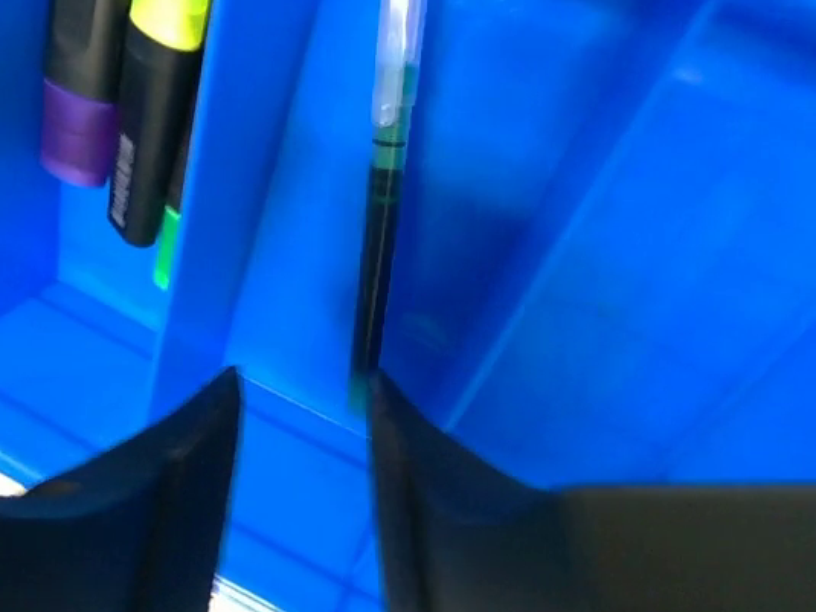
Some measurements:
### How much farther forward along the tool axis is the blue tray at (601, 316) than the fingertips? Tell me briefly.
Still 3.4 centimetres.

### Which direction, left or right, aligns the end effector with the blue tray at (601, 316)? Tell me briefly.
Going by the photo, right.

